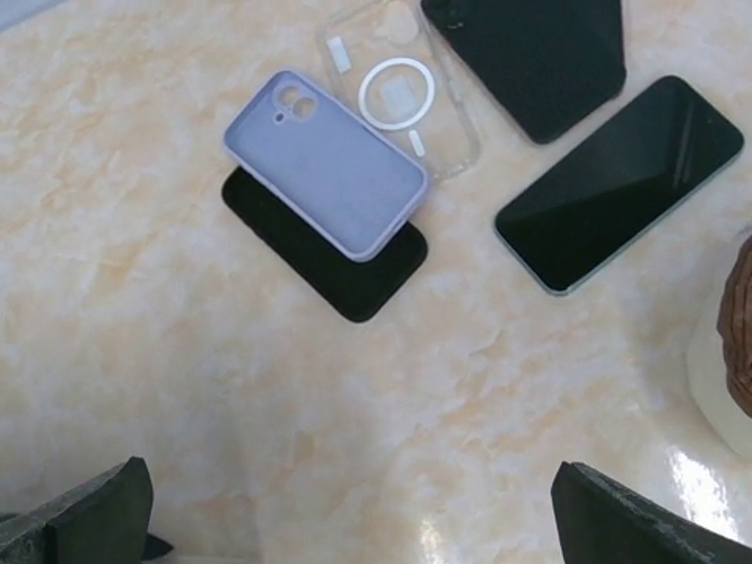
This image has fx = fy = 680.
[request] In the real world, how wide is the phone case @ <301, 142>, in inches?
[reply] ~3 in.
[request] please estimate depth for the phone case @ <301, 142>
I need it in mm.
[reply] ~474 mm.
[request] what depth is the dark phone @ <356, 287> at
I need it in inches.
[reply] ~18 in.
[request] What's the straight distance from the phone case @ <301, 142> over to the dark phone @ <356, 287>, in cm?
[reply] ~11 cm.
